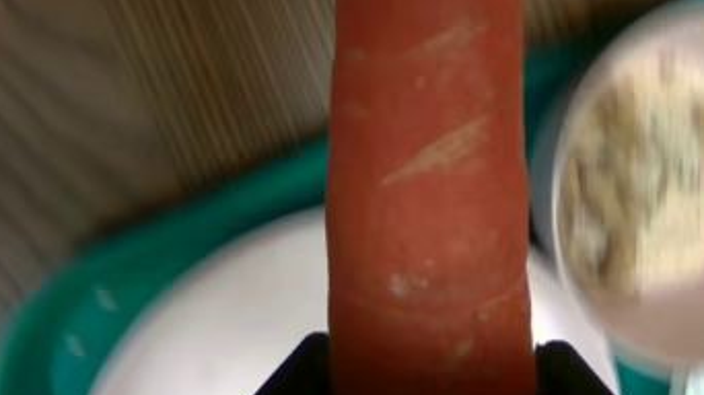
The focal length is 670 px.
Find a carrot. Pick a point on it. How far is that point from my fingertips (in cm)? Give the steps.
Where the fingertips would meet: pixel (431, 372), depth ≈ 9.5 cm
Carrot: pixel (433, 373), depth ≈ 7.4 cm
Forward = object depth − fingertip depth = 7.4 − 9.5 = -2.1 cm
Right of the fingertips ≈ 0.0 cm
Down from the fingertips ≈ -0.7 cm
Total distance = √(forward² + right² + down²) = √((-2.1)² + 0.0² + (-0.7)²) = 2.2 cm
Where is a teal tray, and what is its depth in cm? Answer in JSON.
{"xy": [62, 332], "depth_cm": 21.0}
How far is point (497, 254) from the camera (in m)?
0.078
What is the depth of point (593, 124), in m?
0.239
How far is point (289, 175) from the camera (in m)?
0.218
